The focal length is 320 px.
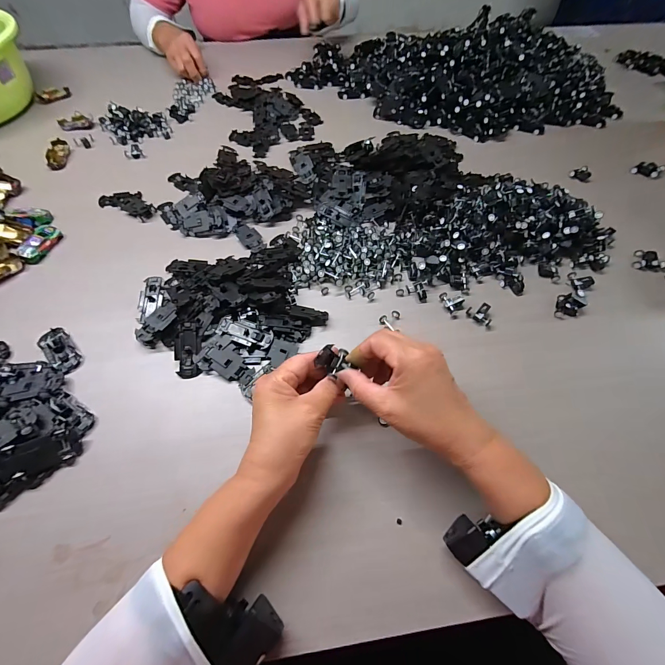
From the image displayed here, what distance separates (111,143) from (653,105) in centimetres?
115.2

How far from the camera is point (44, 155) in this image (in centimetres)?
57.8

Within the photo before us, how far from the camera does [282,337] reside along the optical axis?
1.264 ft

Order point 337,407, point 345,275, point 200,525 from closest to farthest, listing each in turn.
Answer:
point 200,525 < point 337,407 < point 345,275

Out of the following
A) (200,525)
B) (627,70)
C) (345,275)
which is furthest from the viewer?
(627,70)

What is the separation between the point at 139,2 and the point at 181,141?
1.647 ft

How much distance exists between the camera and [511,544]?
0.239m

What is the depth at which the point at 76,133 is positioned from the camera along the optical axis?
604mm

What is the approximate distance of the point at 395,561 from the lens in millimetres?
286

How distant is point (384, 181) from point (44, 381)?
525 millimetres

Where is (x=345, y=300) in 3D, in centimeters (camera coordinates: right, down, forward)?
(1.8, -4.3, 42.9)

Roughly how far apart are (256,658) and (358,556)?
0.102 meters

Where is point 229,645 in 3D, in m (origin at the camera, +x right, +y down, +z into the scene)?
(-0.074, 0.225, 0.231)

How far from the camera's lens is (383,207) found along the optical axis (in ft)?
1.648

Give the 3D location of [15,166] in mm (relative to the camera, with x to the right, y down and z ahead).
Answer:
(-559, -293, 568)

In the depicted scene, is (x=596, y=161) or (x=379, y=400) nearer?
(x=379, y=400)

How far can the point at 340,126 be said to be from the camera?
0.644 meters

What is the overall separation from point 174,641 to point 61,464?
216 millimetres

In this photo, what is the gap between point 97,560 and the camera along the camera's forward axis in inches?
11.25

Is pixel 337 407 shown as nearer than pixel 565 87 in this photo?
Yes

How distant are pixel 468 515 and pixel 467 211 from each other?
1.304 feet

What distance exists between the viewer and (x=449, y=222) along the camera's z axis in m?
0.468

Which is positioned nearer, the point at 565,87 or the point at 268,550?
the point at 268,550
